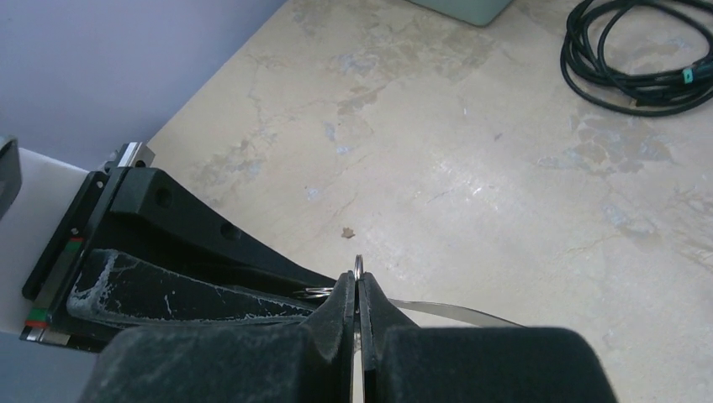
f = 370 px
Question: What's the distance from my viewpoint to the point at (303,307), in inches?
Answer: approx. 6.5 in

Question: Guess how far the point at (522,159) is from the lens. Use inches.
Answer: approx. 15.5 in

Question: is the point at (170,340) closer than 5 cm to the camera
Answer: yes

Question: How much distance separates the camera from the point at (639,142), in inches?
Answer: approx. 14.1 in

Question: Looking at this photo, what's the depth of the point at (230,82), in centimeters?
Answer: approx. 61.5 cm

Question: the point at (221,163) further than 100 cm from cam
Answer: no

